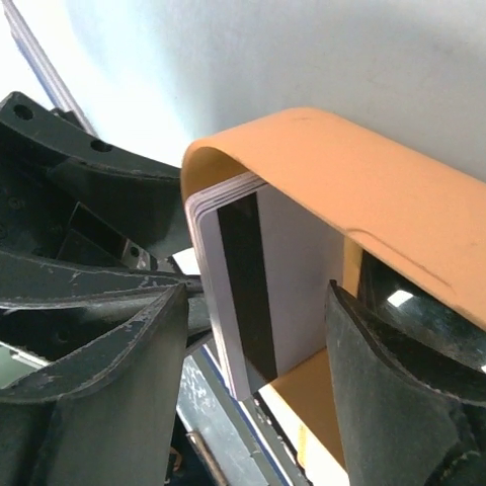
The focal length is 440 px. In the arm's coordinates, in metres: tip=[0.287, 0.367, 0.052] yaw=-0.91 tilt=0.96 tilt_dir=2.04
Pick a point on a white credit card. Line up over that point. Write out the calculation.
White credit card: pixel (267, 247)
Spot straight below the gripper: (292, 273)
Offset right in the picture ≈ -0.001 m
Offset up in the picture ≈ 0.017 m
Picture right, in the arm's axes = (cos(yaw), sin(yaw)) = (cos(-0.91), sin(-0.91)) = (0.614, -0.790)
Picture up, in the arm's axes = (-sin(yaw), cos(yaw)) = (0.790, 0.614)
Move = offset right × picture right + offset up × picture up = -0.001 × (0.614, -0.790) + 0.017 × (0.790, 0.614) = (0.013, 0.011) m
New position = tip + move = (0.287, 0.367) + (0.013, 0.011) = (0.300, 0.378) m
Length of the move = √(0.013² + 0.011²) = 0.017 m
Already lined up (within 0.02 m)? 0.017 < 0.02, so yes
